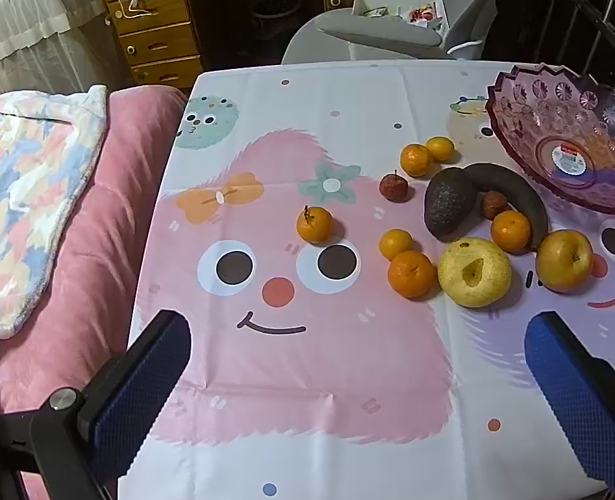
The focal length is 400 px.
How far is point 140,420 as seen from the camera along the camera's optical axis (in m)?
0.087

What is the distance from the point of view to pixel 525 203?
406mm

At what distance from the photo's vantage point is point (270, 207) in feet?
1.548

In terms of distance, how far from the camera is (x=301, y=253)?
43.6 centimetres

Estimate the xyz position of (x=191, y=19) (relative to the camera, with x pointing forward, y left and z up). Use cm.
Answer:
(124.5, 44.7, 81.6)

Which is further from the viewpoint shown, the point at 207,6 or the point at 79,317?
the point at 207,6

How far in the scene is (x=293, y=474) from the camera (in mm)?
324

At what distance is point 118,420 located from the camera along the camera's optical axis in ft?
0.254

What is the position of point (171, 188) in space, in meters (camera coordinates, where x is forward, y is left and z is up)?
(0.503, 0.180, 0.076)

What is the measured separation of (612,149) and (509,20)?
0.711 meters

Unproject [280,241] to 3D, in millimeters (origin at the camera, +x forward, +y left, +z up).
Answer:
(446, 30, 9)

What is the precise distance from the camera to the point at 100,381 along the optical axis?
0.082 metres

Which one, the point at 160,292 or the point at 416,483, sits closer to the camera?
the point at 416,483

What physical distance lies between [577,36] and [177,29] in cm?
131.5

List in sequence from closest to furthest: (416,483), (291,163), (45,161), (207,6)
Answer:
(416,483)
(291,163)
(45,161)
(207,6)

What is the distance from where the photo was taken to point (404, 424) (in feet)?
1.102

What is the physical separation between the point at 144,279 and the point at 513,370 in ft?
1.337

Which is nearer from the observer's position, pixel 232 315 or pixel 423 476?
pixel 423 476

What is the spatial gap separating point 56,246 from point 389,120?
606 millimetres

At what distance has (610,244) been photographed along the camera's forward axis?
390 mm

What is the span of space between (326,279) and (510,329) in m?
0.198

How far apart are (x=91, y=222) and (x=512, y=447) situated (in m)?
0.715

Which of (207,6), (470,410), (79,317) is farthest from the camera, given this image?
(207,6)
